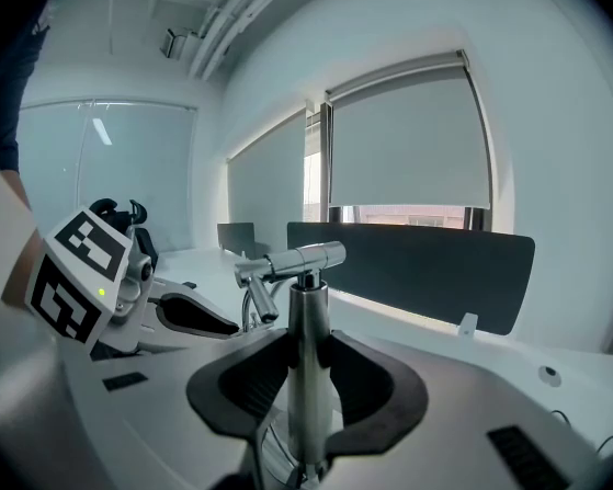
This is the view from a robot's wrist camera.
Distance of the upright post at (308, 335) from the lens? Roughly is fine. approximately 9 centimetres
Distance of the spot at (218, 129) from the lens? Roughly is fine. approximately 158 centimetres
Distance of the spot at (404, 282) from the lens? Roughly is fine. approximately 41 centimetres
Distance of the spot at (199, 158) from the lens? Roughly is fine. approximately 157 centimetres
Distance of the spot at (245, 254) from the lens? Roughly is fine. approximately 115 centimetres
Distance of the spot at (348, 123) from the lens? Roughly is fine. approximately 74 centimetres
